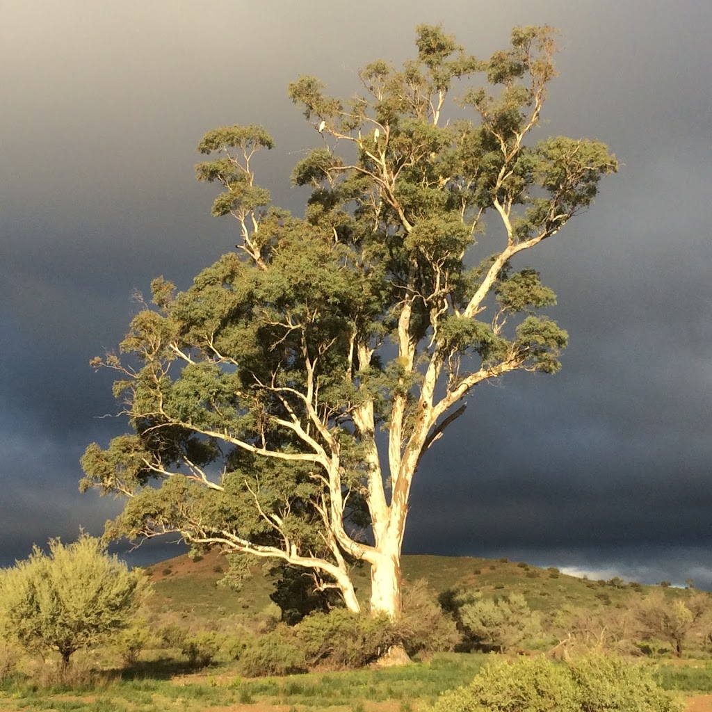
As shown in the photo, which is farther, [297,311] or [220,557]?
[220,557]

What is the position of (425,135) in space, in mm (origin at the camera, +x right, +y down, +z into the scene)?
(2564, -8101, 26906)

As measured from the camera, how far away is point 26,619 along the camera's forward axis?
18.4 m

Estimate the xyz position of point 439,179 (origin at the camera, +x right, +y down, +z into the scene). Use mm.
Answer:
(3244, -6881, 28625)

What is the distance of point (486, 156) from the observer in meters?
28.8

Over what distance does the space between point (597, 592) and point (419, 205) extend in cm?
4799

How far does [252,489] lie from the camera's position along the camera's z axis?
86.6 ft

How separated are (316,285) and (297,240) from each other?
381 cm

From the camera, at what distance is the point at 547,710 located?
6.77 meters

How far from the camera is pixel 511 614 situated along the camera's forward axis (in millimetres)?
38219

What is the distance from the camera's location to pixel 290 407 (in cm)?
2772

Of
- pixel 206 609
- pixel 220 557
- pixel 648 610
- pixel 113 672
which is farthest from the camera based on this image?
pixel 220 557

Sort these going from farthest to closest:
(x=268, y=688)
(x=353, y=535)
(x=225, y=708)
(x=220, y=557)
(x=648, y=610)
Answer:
(x=220, y=557)
(x=648, y=610)
(x=353, y=535)
(x=268, y=688)
(x=225, y=708)

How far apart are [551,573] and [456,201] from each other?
52767 millimetres

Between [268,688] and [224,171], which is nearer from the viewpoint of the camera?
[268,688]

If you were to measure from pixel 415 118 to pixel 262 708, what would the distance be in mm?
21124

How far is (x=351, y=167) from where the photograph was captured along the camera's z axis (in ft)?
96.0

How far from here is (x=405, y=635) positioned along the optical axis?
77.8ft

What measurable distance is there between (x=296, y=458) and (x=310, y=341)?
4236 mm

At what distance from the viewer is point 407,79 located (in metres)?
29.3

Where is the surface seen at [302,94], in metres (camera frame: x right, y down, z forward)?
(-2.06, -10.09, 28.33)

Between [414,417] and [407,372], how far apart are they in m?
1.76

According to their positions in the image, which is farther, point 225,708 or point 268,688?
point 268,688
